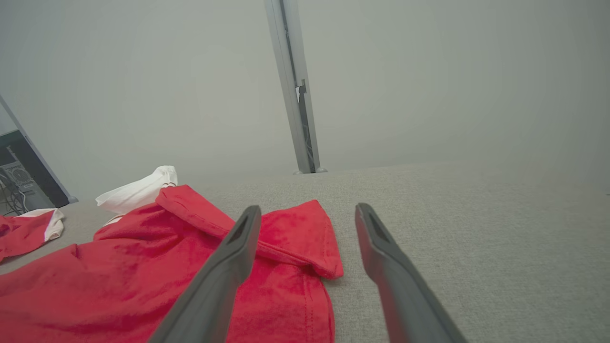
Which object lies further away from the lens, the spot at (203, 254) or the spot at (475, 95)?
The spot at (475, 95).

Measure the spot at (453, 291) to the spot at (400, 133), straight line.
20.1 inches.

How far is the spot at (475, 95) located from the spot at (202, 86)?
27.5 inches.

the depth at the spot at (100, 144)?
29.8 inches.

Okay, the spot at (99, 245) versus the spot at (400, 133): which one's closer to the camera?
The spot at (99, 245).

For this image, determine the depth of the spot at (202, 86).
25.0 inches.

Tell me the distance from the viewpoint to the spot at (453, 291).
7.3 inches.

